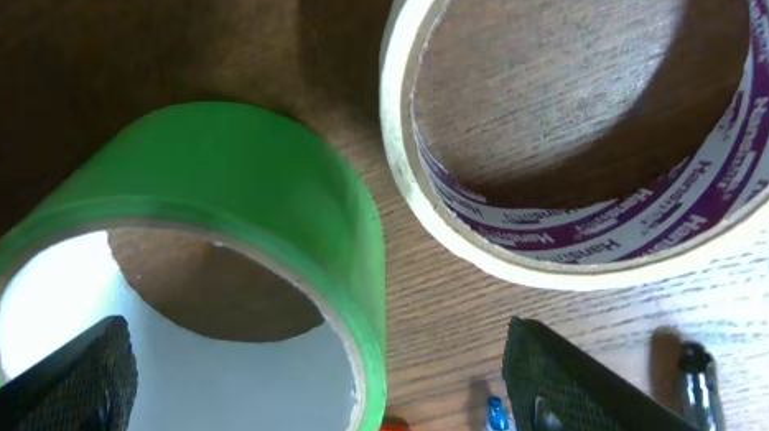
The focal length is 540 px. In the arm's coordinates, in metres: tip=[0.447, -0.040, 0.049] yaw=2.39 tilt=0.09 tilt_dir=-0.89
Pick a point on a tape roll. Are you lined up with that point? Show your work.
Tape roll: at (216, 171)
Where the gripper would land: (325, 320)
Error right in the picture: about -0.023 m
Error up in the picture: about 0.022 m
Picture right, in the arm's axes = (cos(yaw), sin(yaw)) = (cos(2.39), sin(2.39)) = (-0.731, 0.683)
Picture up, in the arm's axes = (-sin(yaw), cos(yaw)) = (-0.683, -0.731)
Move = error right * picture right + error up * picture up = -0.023 * (-0.731, 0.683) + 0.022 * (-0.683, -0.731) = (0.002, -0.032) m
Target = tip + move = (0.447, -0.040) + (0.002, -0.032) = (0.449, -0.072) m
Length of the move = sqrt(0.002^2 + (-0.032)^2) = 0.032 m
Lined up (within 0.02 m)? 0.032 >= 0.02, so no
